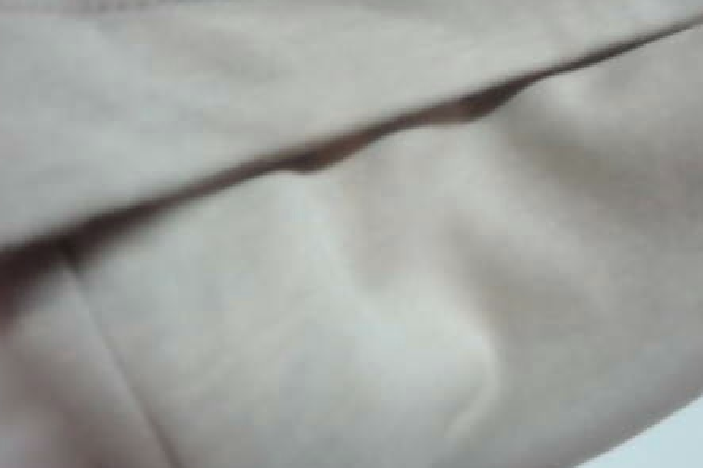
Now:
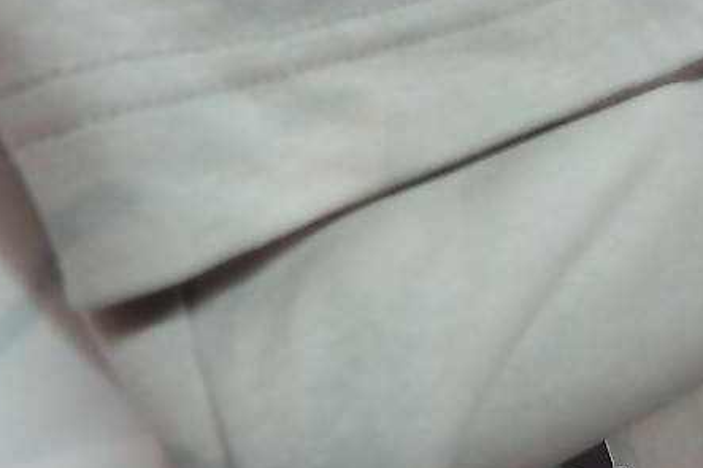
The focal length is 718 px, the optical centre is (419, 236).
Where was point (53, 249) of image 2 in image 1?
out of view
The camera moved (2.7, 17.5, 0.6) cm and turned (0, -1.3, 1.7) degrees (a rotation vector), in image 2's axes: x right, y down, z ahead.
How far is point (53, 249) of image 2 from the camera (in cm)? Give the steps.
Match in image 1: out of view, so can't triangulate
Estimated depth ≈ 10.5 cm
